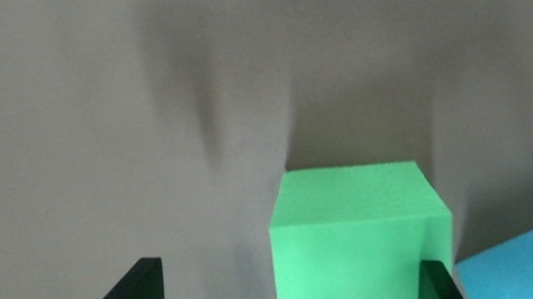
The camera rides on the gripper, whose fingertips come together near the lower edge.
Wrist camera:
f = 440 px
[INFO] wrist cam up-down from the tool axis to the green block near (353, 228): 0.03 m up
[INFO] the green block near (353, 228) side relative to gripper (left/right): Right
